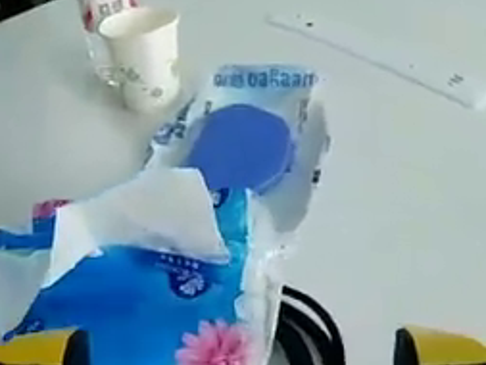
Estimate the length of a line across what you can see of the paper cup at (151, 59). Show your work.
Actual size: about 5.6 cm
Endpoints: (113, 61), (178, 59)
Size in pixels = sqrt((178 - 113)^2 + (61 - 59)^2) = 65 px
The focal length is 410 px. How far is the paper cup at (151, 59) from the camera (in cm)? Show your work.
Depth = focal length * actual size / size in pixels = 410 * 5.6 / 65 = 35.3 cm
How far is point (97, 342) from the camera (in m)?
0.159
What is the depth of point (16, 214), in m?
0.282
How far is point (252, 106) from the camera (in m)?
0.333
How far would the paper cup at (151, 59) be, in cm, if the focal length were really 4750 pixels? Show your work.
Depth = focal length * actual size / size in pixels = 4750 * 5.6 / 65 = 409.2 cm
